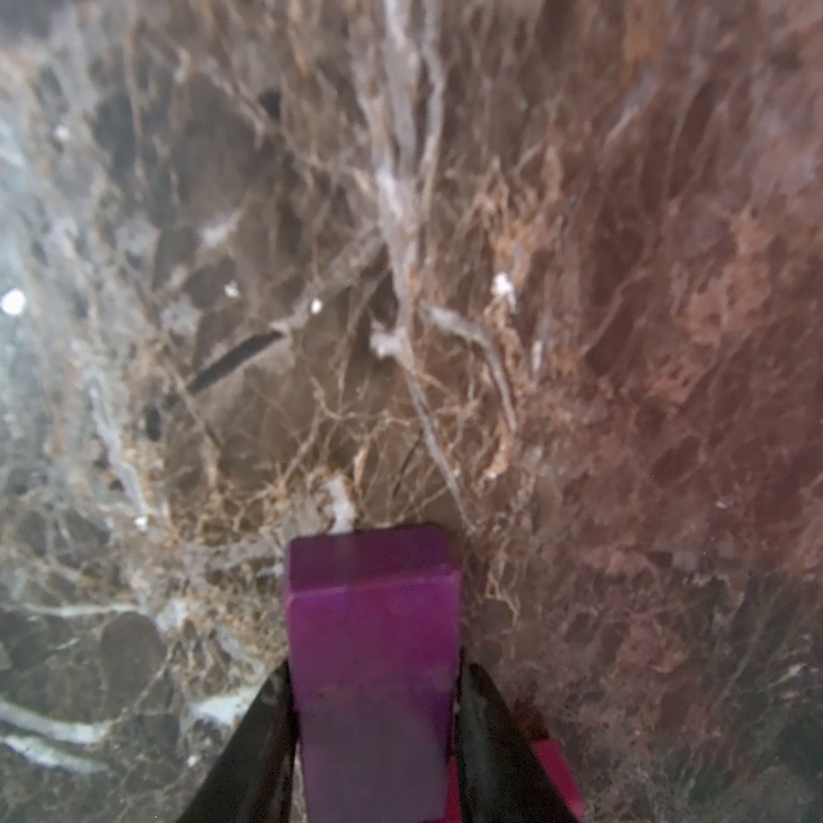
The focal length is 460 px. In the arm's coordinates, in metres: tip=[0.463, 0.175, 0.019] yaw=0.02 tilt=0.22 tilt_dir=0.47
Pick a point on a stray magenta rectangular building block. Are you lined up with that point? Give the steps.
Stray magenta rectangular building block: at (372, 584)
Spot straight below the gripper: (376, 686)
Offset right in the image ≈ -0.002 m
Offset up in the image ≈ 0.032 m
Image right, in the arm's axes = (cos(yaw), sin(yaw)) = (cos(0.02), sin(0.02)) = (1.000, 0.020)
Image up, in the arm's axes = (-sin(yaw), cos(yaw)) = (-0.020, 1.000)
Move = offset right × image right + offset up × image up = -0.002 × (1.000, 0.020) + 0.032 × (-0.020, 1.000) = (-0.003, 0.032) m
Goal = tip + move = (0.463, 0.175) + (-0.003, 0.032) = (0.460, 0.207) m
Distance to move = √((-0.003)² + 0.032²) = 0.032 m
Lined up (within 0.02 m)? 0.032 ≥ 0.02, so no
